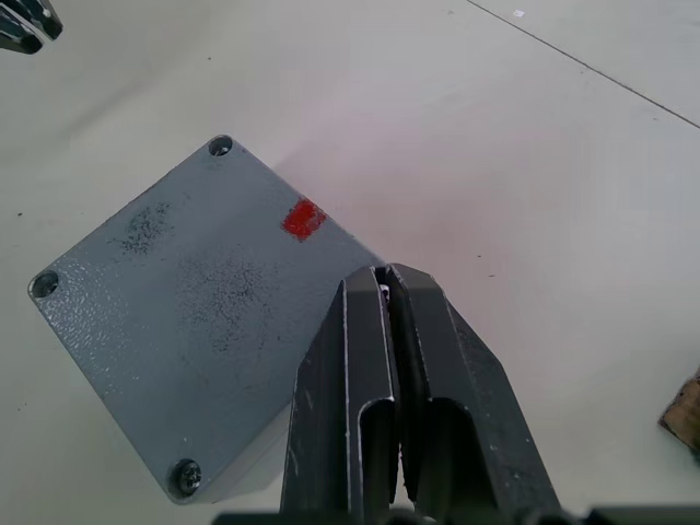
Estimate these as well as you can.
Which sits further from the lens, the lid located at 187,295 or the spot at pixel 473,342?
the lid located at 187,295

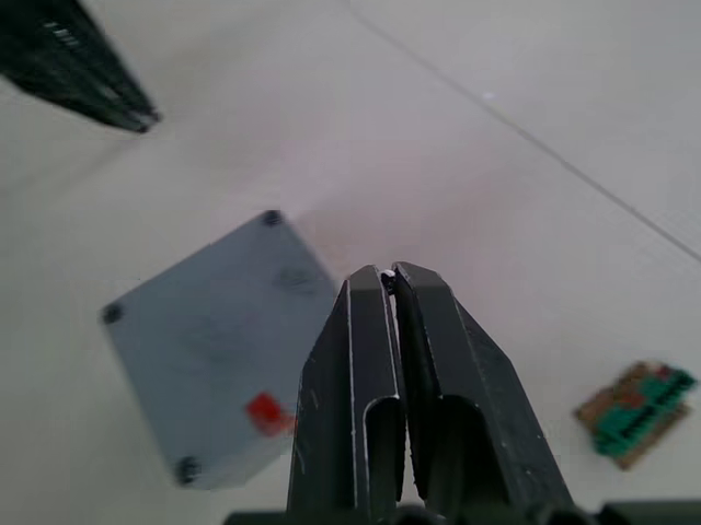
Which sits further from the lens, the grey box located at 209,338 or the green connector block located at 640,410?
the green connector block

